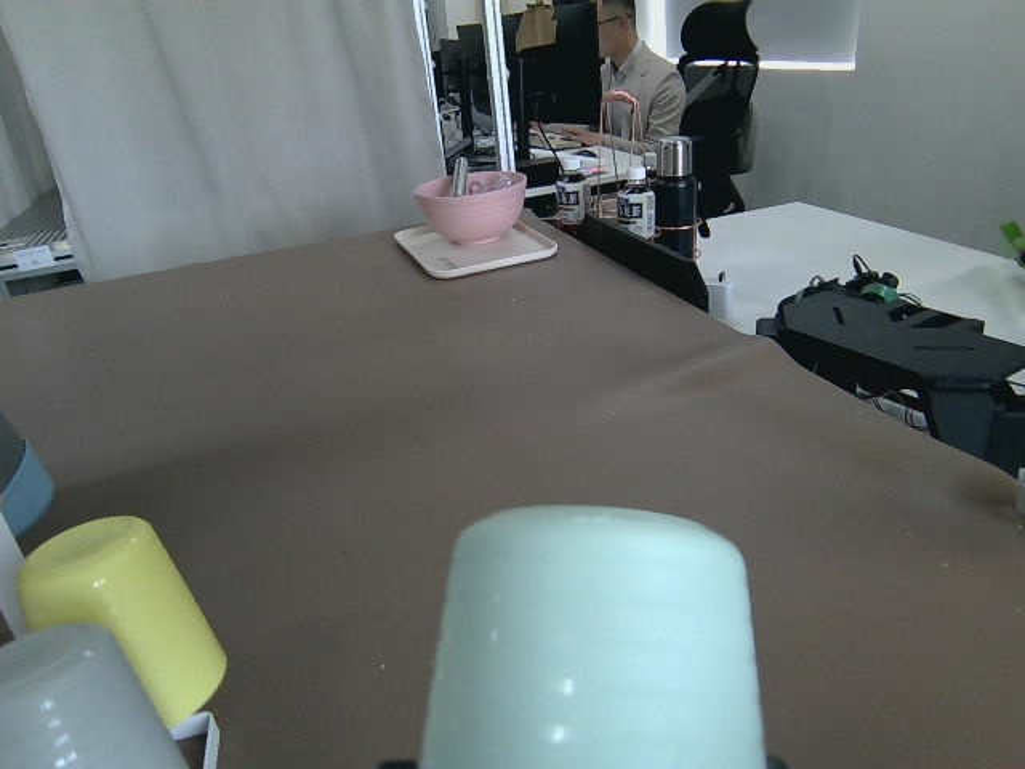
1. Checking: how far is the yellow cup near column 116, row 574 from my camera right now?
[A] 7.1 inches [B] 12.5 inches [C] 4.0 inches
[B] 12.5 inches
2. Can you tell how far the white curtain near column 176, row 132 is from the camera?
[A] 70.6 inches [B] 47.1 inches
[A] 70.6 inches
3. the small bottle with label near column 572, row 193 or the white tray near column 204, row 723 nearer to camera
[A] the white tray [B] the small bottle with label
[A] the white tray
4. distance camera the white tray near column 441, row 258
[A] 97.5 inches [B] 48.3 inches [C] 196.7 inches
[B] 48.3 inches
